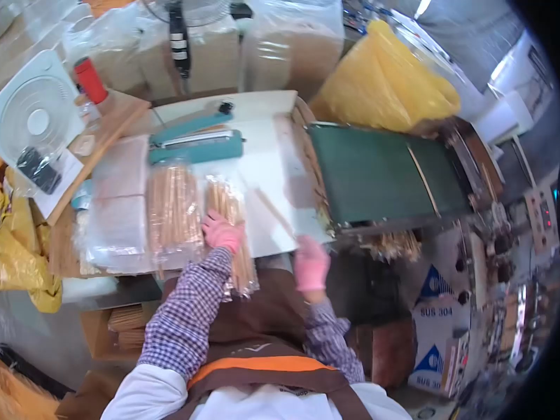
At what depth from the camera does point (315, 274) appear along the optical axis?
0.422 metres

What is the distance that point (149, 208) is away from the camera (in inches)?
21.34

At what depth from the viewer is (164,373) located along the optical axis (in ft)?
0.571

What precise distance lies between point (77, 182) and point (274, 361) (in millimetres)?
672

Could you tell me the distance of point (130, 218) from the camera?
0.517 meters

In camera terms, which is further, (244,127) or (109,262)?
(244,127)

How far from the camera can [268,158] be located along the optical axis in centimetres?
71.0

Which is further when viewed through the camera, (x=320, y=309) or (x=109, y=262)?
(x=109, y=262)

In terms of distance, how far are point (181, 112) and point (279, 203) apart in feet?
1.498

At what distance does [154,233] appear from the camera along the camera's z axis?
0.526m

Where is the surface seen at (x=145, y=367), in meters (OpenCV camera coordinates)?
(-0.156, 0.201, 0.176)

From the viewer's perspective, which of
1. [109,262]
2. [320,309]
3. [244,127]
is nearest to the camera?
[320,309]

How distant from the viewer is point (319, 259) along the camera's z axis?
43.3 centimetres

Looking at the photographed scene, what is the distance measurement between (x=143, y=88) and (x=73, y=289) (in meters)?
1.102

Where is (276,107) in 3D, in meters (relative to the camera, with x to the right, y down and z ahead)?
(-0.001, -0.372, 0.728)

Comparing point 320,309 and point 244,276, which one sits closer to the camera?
point 320,309

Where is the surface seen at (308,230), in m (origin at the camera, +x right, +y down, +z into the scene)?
(0.084, 0.059, 0.628)

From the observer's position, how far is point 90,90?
42.0cm

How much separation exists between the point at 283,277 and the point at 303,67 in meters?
0.950

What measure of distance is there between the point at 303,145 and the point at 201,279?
583 mm

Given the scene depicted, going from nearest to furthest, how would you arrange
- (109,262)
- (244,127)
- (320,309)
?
(320,309) < (109,262) < (244,127)

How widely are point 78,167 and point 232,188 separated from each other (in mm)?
499

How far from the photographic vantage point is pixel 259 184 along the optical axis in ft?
2.163
